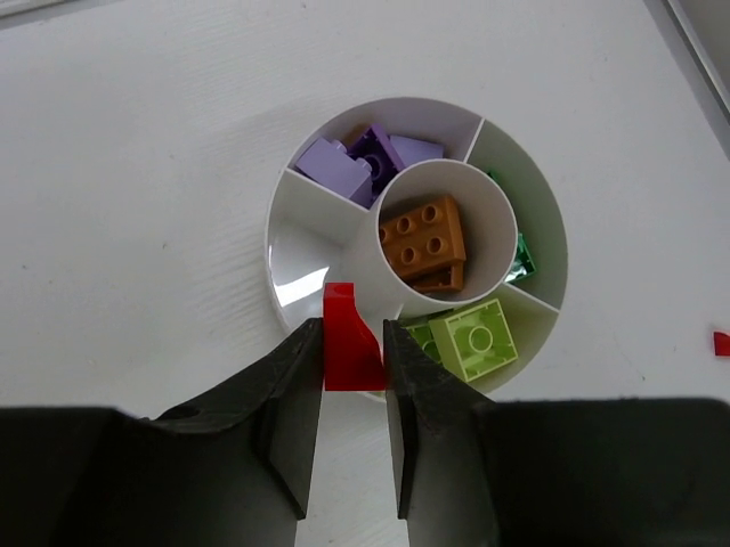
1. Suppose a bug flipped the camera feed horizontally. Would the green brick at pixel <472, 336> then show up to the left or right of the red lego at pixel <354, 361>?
left
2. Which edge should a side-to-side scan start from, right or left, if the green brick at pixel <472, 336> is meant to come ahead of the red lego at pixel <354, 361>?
right
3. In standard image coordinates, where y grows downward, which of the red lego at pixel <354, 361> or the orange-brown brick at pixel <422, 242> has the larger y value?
the red lego
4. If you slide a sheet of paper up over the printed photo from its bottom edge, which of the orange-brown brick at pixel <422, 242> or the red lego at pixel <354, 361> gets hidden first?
the red lego
